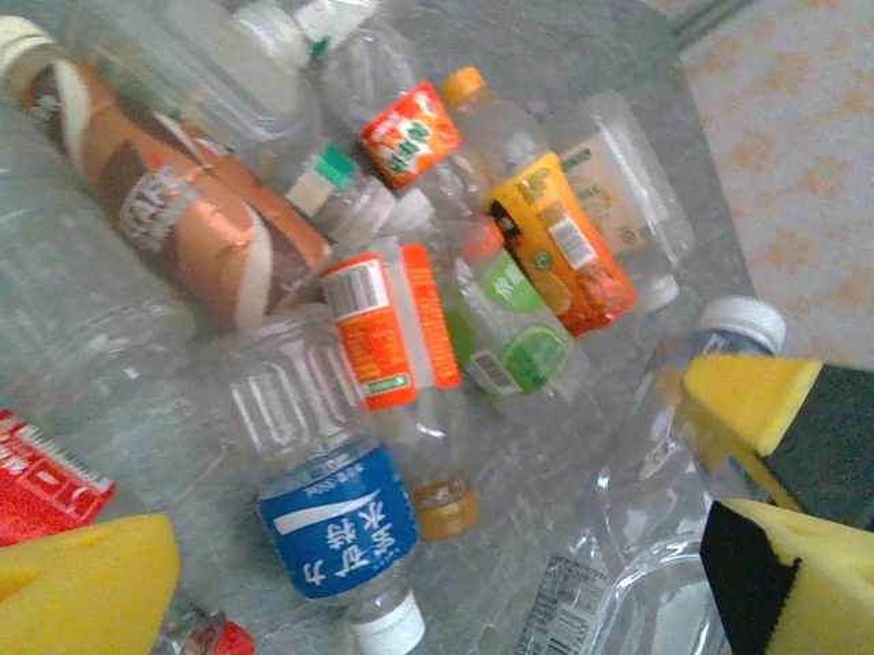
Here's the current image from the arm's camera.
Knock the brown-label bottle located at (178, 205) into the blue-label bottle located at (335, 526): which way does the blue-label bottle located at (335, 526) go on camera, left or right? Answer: right
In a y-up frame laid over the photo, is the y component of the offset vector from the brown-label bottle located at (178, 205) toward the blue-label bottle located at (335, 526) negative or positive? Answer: negative
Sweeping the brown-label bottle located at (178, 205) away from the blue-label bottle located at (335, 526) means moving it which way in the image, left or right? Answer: left
